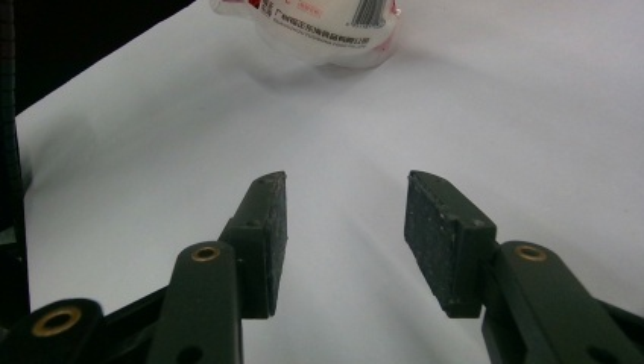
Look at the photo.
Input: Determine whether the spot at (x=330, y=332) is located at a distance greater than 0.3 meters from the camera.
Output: no
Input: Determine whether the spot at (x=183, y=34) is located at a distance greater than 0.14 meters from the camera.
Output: yes
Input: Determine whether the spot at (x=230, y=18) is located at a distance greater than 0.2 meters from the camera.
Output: yes
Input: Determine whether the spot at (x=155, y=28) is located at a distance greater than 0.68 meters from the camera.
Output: no
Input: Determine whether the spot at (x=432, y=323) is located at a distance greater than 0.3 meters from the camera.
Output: no
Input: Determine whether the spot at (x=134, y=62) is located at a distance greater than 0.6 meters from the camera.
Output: no
